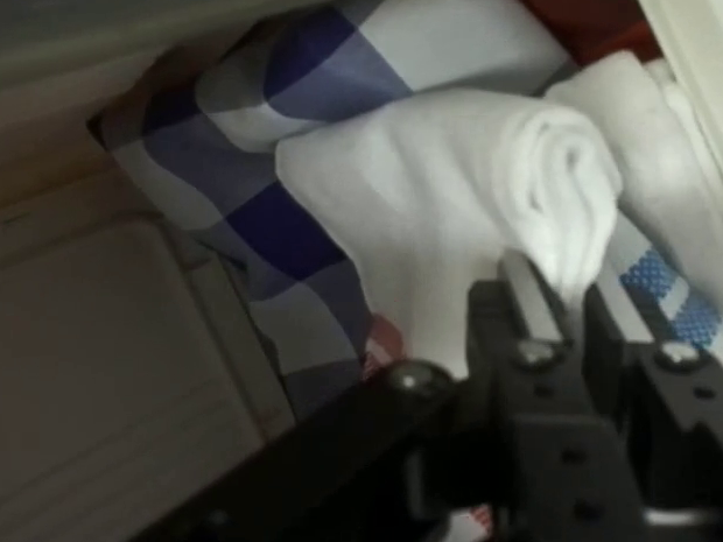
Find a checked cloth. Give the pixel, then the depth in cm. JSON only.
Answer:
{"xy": [283, 231], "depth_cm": 31.6}

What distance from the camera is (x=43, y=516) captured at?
1.216 feet

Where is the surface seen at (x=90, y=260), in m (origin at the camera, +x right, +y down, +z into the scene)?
(-0.126, -0.005, 0.405)

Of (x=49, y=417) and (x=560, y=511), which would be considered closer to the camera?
(x=560, y=511)

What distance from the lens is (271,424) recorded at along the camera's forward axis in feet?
1.400

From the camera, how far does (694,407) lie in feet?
0.367

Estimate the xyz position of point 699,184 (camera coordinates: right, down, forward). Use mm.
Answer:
(76, -19, 188)

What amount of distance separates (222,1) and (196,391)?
312mm

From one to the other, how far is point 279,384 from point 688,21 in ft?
0.961

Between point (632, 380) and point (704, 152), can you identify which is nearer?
point (632, 380)

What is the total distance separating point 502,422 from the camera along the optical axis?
0.364 feet

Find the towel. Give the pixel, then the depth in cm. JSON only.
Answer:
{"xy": [418, 183], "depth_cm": 18.9}

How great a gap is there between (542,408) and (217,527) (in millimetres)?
43

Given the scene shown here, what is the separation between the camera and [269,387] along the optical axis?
1.410 ft

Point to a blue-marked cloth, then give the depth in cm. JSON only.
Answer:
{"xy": [680, 294], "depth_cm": 18.7}

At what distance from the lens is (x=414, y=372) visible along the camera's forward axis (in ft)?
0.394

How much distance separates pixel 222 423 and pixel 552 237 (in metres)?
0.286

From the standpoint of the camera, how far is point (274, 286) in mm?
348

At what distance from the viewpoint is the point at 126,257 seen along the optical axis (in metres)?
0.413

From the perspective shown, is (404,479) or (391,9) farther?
(391,9)
